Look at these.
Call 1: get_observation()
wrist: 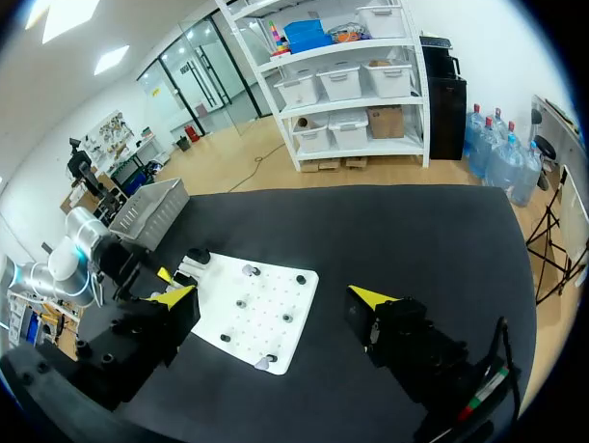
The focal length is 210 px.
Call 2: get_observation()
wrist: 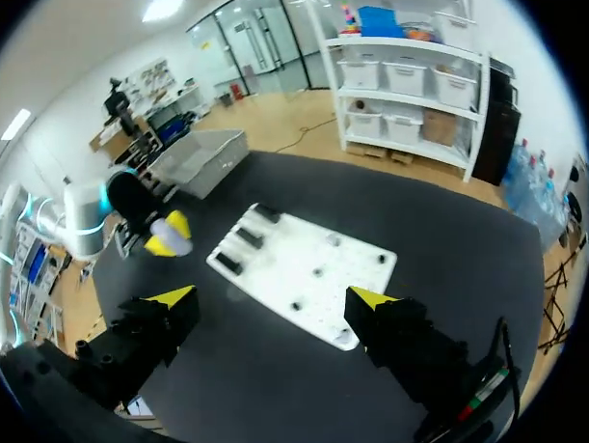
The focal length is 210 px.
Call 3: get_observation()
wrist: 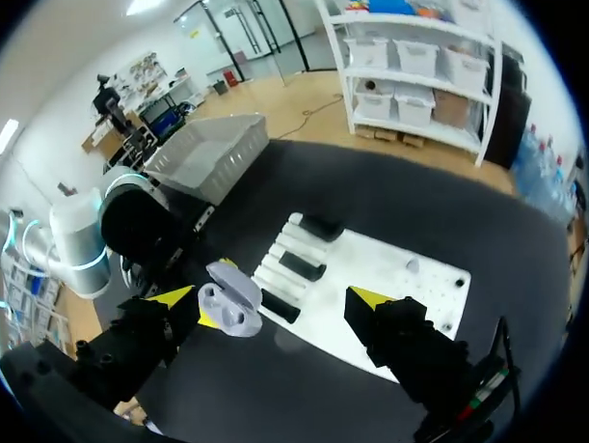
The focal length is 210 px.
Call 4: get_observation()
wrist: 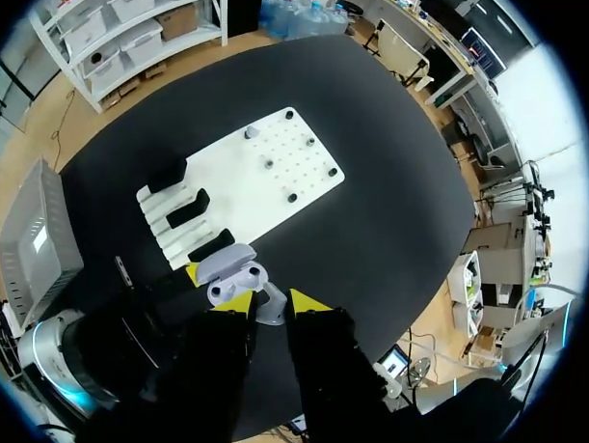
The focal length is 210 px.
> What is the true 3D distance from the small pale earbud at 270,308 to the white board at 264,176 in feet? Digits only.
0.7
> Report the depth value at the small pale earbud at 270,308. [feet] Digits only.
0.3
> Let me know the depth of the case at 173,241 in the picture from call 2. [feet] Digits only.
0.7
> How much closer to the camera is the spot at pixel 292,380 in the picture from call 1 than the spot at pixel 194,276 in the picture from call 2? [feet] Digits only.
0.5
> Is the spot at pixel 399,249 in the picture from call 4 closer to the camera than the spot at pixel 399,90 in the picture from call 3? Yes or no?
yes
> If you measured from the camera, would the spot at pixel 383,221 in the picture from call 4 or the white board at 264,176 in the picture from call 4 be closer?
white board at 264,176 in the picture from call 4
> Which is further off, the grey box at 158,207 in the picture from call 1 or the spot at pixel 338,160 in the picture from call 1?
spot at pixel 338,160 in the picture from call 1
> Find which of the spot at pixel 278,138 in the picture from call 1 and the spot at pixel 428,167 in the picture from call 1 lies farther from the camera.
spot at pixel 278,138 in the picture from call 1
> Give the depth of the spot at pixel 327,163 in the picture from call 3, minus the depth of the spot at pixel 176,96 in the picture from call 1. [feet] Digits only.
-9.0
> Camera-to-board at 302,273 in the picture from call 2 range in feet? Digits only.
1.0
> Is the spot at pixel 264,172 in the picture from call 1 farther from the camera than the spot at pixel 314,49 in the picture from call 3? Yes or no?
no
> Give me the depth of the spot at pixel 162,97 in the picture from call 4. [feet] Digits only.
0.9
